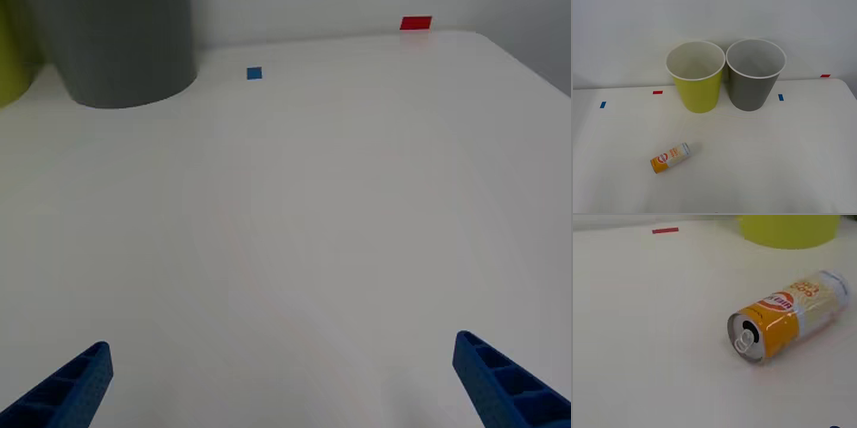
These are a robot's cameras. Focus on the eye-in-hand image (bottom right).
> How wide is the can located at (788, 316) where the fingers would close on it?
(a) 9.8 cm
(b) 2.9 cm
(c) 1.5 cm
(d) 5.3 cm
(d) 5.3 cm
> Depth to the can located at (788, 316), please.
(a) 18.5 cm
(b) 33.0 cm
(b) 33.0 cm
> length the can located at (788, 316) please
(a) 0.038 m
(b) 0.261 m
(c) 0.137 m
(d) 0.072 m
(c) 0.137 m
